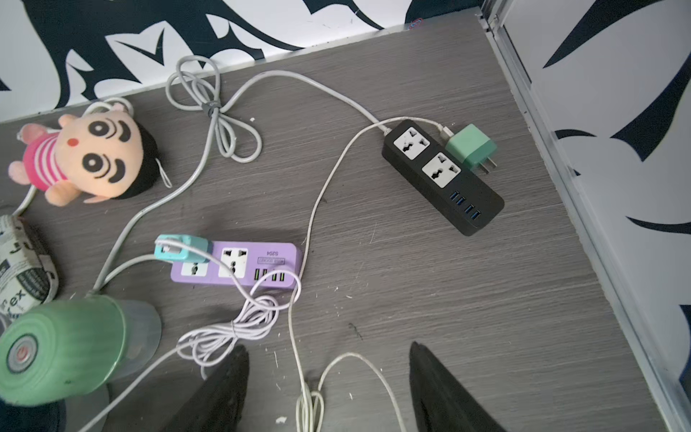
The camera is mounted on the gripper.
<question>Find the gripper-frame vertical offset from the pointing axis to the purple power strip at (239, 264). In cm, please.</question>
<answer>down: 8.9</answer>
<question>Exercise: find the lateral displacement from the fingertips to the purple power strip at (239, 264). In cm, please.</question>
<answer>left: 11.5</answer>
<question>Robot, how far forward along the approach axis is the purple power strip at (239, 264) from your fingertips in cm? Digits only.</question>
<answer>17.6</answer>
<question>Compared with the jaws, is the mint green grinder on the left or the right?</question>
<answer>left</answer>
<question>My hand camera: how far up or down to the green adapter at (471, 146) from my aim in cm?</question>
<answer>up: 2.6</answer>
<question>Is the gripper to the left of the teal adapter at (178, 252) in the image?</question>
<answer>no</answer>
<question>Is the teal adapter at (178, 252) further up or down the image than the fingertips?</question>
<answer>up</answer>
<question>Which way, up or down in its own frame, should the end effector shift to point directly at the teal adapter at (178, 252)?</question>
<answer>down</answer>
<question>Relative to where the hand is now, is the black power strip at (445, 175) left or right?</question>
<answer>right</answer>
